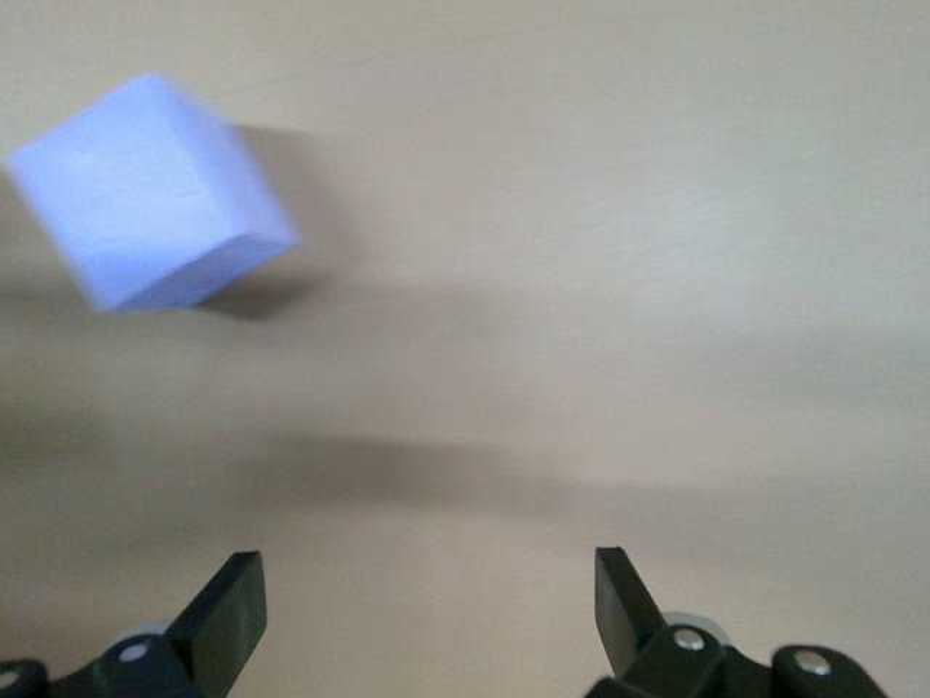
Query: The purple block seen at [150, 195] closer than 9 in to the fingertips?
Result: Yep
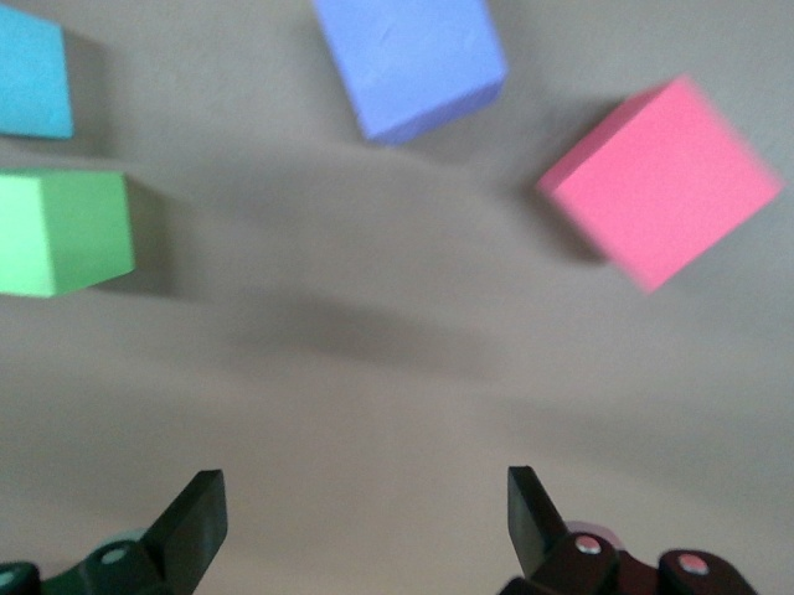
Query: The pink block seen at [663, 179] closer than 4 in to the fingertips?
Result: Nope
